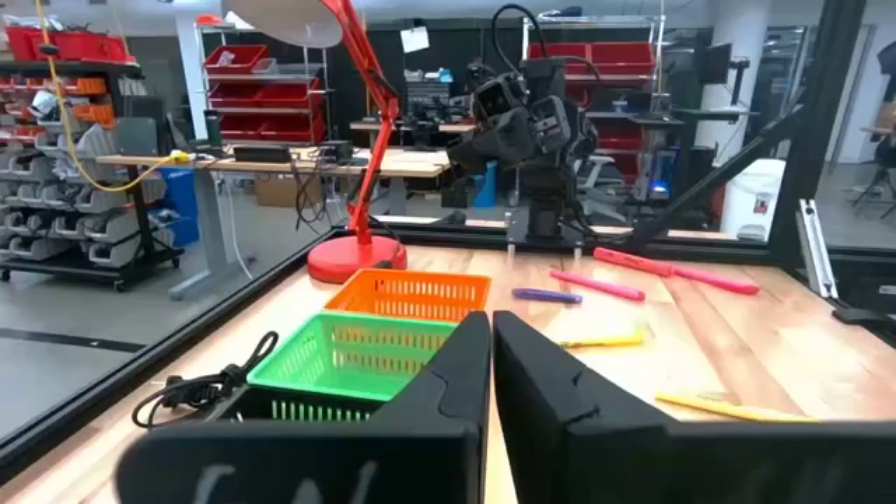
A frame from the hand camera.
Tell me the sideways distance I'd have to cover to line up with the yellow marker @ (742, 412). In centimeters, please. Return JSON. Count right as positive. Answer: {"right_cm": 22.9}
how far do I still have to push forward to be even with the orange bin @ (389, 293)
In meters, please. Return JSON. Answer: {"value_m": 0.381}
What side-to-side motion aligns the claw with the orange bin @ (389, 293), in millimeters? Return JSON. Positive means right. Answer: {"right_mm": -83}
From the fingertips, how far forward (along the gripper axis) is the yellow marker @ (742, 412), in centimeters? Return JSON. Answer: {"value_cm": 20.8}
